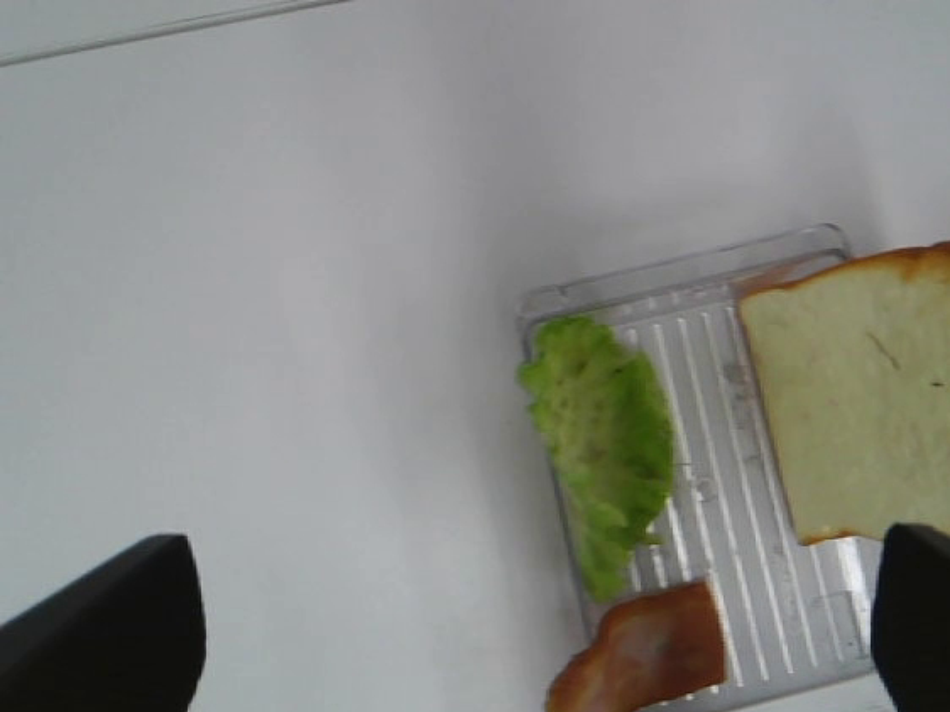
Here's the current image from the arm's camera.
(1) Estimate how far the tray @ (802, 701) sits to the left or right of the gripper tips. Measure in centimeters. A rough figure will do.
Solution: 12cm right
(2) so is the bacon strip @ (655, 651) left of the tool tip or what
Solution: no
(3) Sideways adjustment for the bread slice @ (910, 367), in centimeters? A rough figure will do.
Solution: 12cm right
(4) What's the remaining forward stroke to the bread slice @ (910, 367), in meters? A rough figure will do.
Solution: 0.15m
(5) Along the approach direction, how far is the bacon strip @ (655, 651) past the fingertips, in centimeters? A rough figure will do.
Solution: 19cm
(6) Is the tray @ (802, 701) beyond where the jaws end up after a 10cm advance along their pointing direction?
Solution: yes
